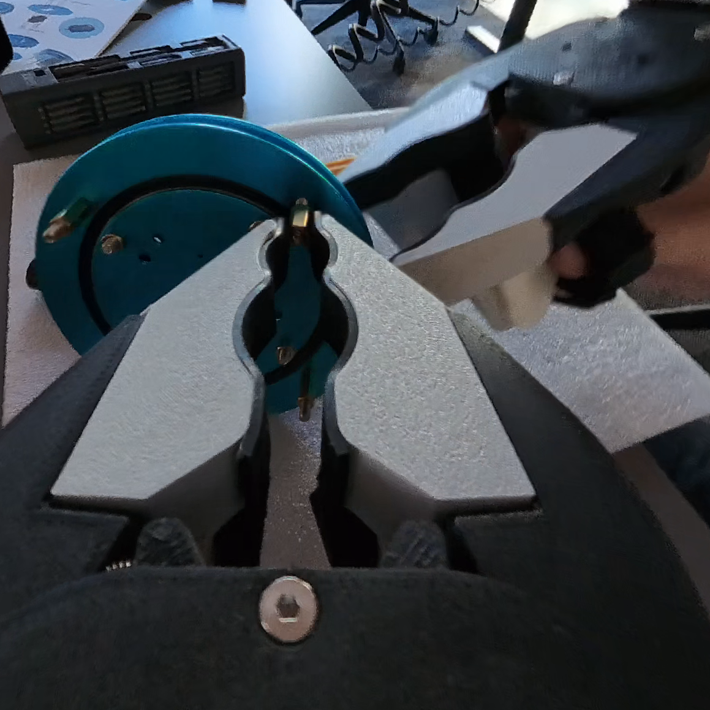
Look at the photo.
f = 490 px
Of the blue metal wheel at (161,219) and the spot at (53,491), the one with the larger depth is the blue metal wheel at (161,219).
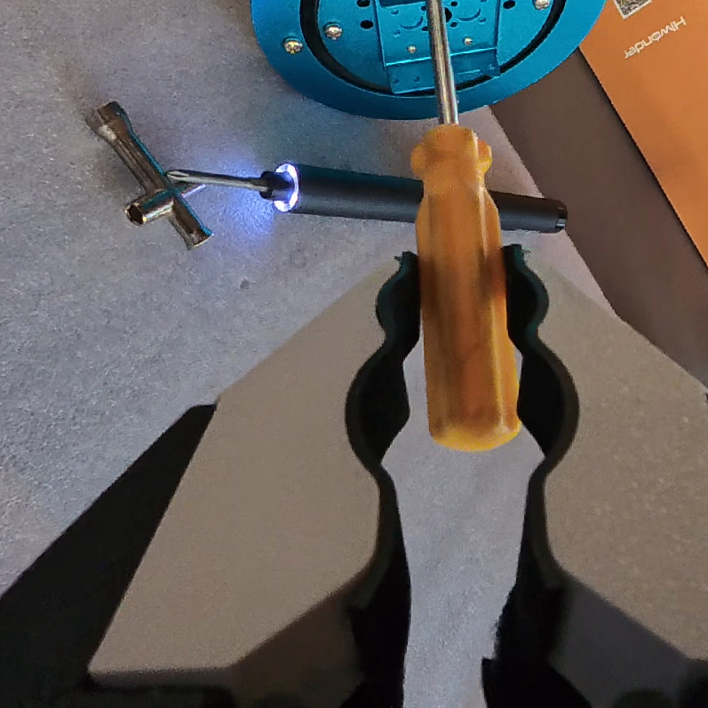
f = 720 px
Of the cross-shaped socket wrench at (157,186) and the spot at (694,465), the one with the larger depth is the cross-shaped socket wrench at (157,186).
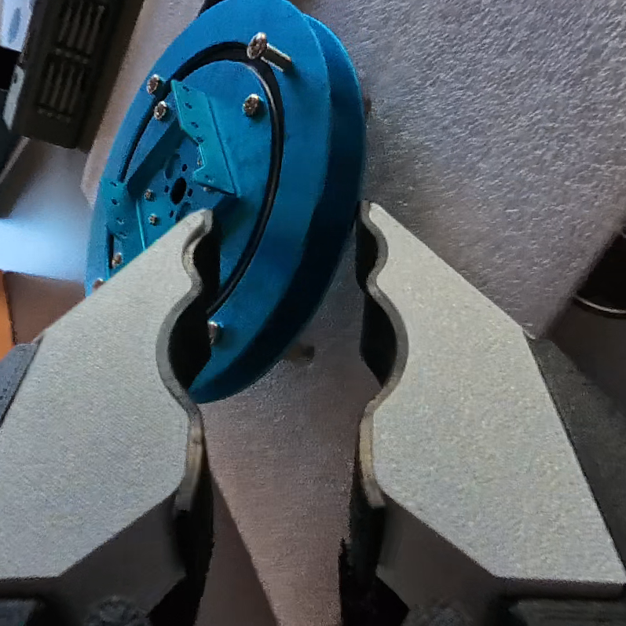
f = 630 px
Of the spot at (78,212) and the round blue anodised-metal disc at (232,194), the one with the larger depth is the spot at (78,212).
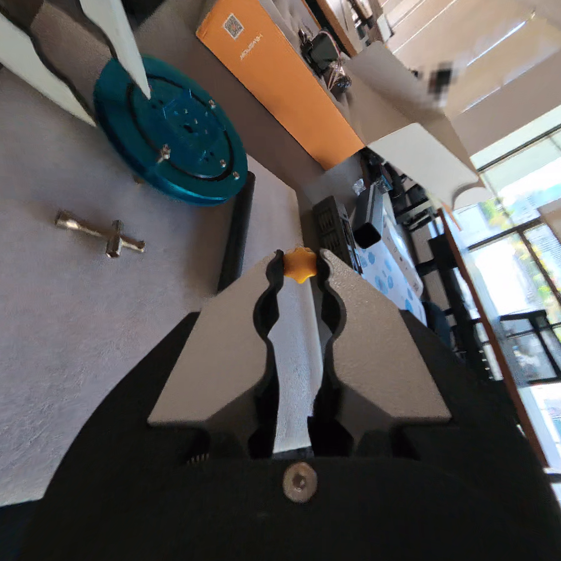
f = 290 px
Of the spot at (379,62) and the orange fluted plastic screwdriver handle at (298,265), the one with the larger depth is the spot at (379,62).
